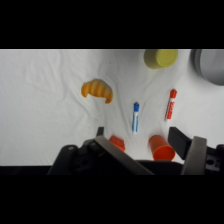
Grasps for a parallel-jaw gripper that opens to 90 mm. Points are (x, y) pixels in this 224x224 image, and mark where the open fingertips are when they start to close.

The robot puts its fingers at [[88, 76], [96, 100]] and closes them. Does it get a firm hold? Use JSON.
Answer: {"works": true}

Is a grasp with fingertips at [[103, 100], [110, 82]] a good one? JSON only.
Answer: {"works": true}

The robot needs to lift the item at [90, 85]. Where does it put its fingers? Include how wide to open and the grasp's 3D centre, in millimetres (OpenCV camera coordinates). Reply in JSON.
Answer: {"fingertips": [[95, 98], [101, 77]], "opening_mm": 77, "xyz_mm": [-49, -86, 415]}

